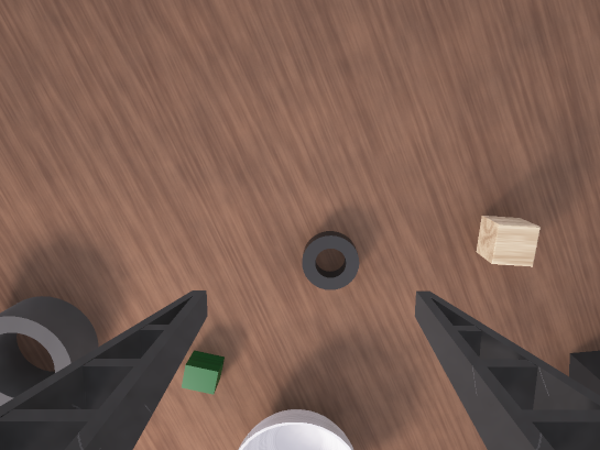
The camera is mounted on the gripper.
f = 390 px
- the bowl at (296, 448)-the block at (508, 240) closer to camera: block
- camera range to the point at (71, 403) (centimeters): 7.5
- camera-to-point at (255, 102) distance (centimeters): 38.7
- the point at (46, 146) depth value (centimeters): 40.9
